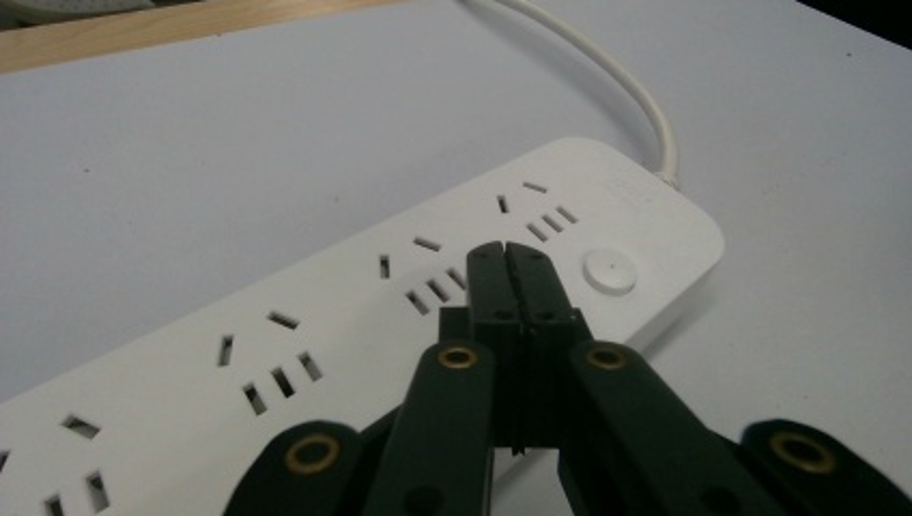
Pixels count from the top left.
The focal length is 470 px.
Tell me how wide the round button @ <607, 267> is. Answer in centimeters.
1.4
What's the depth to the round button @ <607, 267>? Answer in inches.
4.9
